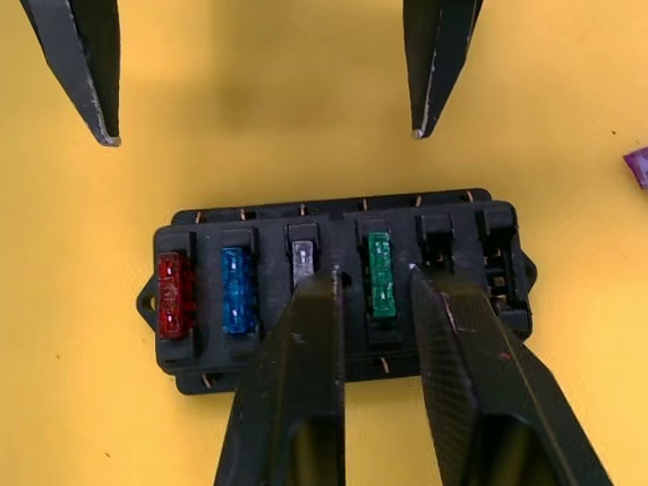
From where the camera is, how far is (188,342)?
10.0 centimetres

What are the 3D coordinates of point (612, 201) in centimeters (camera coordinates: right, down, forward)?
(9.1, -1.3, 13.6)

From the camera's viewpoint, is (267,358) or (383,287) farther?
(383,287)

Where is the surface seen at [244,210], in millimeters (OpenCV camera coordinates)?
(-23, -9, 127)

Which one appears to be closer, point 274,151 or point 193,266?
point 193,266

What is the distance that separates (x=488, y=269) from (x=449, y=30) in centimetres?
5.6

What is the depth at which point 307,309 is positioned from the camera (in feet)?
0.27

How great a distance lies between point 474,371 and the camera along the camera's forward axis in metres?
0.06

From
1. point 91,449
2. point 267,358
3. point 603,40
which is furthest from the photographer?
point 603,40

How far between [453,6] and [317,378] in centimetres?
8.2

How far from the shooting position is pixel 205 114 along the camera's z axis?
0.14 metres

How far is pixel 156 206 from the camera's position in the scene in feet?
0.44

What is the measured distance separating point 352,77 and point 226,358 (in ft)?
0.32

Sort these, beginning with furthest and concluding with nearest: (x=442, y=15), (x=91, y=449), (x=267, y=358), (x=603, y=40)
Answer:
(x=603, y=40), (x=91, y=449), (x=442, y=15), (x=267, y=358)

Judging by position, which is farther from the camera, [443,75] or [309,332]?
[443,75]

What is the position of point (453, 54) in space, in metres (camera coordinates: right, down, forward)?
(0.029, -0.042, 0.097)

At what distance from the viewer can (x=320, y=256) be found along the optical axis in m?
0.11

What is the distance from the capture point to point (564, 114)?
14.2cm

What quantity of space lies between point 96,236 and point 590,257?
150 mm

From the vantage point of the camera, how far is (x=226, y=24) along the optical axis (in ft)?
0.48

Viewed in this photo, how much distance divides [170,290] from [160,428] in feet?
0.15

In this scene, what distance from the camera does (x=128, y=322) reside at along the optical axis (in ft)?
0.42

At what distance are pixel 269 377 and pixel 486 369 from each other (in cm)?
3.1
